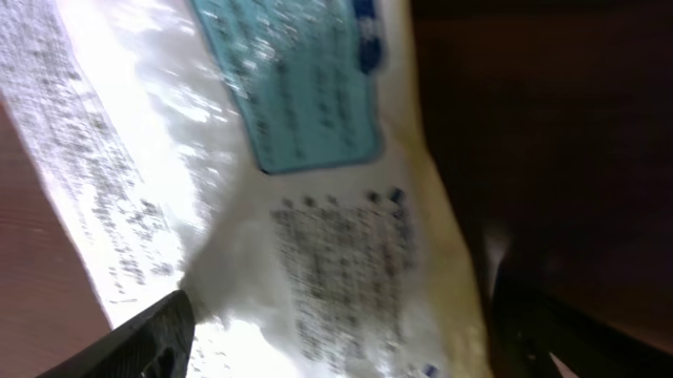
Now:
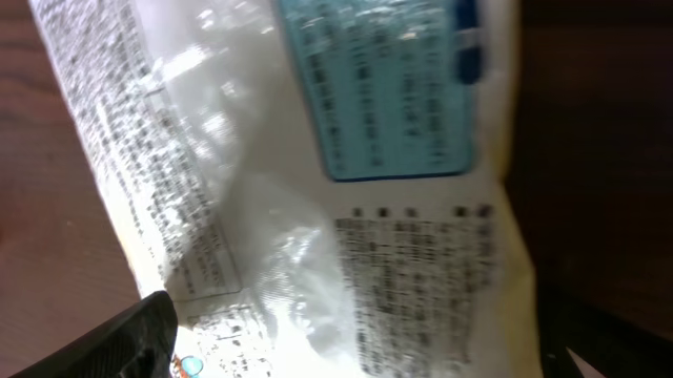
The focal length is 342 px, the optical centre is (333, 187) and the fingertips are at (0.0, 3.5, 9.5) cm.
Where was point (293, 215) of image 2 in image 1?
[235, 210]
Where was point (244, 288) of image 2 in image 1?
[195, 284]
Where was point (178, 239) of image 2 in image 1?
[125, 240]
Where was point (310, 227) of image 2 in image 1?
[248, 220]
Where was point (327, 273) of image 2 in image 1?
[267, 265]
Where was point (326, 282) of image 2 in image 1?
[267, 274]
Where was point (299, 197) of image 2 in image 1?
[238, 193]
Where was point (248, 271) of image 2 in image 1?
[196, 267]
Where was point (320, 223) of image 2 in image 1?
[256, 216]
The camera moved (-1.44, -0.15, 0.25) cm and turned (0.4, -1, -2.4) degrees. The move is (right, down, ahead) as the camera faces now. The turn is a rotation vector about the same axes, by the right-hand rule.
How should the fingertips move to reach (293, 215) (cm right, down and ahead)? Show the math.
Same point in image 1: (235, 210)
Lens distortion: small
Corrected for the turn = (235, 210) rotated by (-0.4, 1, 2.4) degrees = (240, 208)
Shift in x = 240 - 293 = -53 px
Pixels from centre = 240 - 333 = -93 px
Depth = (focal length * move right - pixels from centre * move ahead) / shift = (342 * (-1.44) - (-93) * 0.25) / (-53) = (-492.48 - (-23.25)) / (-53) = -469.23 / (-53) = 8.9 cm
Right of the camera = (x - centre x) * depth / focal length = (293 - 333) * 8.9 / 342 = -1.0 cm
Down from the camera = (y - centre y) * depth / focal length = (215 - 187) * 8.9 / 342 = 0.7 cm
From the fingertips = (right, down, depth) - fingertips = (-1.0, 0.7, 8.9) - (0.0, 3.5, 9.5) = (-1.0, -2.8, -0.6) cm
Would closing now pinch that exact spot? no
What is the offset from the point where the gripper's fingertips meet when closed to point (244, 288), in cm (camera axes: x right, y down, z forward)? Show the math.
Same point in image 1: (195, 284)
Lens distortion: small
Corrected for the turn = (195, 284) rotated by (-0.4, 1, 2.4) degrees = (198, 280)
Shift in x = 198 - 244 = -46 px
Pixels from centre = 198 - 333 = -135 px
Depth = (focal length * move right - pixels from centre * move ahead) / shift = (342 * (-1.44) - (-135) * 0.25) / (-46) = (-492.48 - (-33.75)) / (-46) = -458.73 / (-46) = 10.0 cm
Right of the camera = (x - centre x) * depth / focal length = (244 - 333) * 10.0 / 342 = -2.6 cm
Down from the camera = (y - centre y) * depth / focal length = (288 - 187) * 10.0 / 342 = 3.0 cm
From the fingertips = (right, down, depth) - fingertips = (-2.6, 3.0, 10.0) - (0.0, 3.5, 9.5) = (-2.6, -0.5, 0.5) cm
Would closing now pinch that exact spot? maybe
